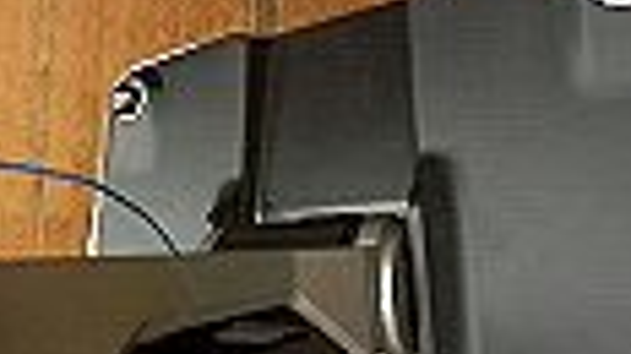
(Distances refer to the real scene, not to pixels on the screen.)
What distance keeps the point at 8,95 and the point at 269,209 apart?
3.140 feet

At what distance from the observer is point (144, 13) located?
99.2cm

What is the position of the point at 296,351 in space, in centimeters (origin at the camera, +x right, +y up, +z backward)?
(-1.1, -10.4, -29.1)

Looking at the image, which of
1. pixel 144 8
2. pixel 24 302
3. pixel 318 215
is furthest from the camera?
pixel 144 8

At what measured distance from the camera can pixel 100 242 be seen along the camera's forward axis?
0.599 m

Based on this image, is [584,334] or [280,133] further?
[280,133]

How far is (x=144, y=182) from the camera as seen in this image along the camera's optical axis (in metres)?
0.585

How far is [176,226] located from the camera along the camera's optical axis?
54.6cm

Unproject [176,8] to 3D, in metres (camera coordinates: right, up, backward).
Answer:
(-0.272, 0.331, -0.958)

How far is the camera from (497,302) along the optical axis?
374 millimetres

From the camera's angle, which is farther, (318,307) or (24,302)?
(318,307)

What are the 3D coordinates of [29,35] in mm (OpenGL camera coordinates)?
(-669, 332, -1134)

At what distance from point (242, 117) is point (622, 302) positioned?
1.256 feet

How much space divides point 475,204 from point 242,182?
0.240m

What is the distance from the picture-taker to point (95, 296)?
171 mm

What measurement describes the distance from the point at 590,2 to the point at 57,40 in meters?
1.076

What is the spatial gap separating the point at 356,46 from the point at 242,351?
0.365 metres

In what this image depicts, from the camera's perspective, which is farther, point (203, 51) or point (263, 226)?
point (203, 51)

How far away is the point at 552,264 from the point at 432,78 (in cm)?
18.3

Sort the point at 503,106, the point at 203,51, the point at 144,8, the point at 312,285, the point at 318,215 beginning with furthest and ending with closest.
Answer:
the point at 144,8 > the point at 203,51 > the point at 318,215 > the point at 503,106 > the point at 312,285

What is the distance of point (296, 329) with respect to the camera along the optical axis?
0.304m

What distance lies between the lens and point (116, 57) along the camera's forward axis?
101.4cm

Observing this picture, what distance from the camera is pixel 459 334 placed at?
1.220ft
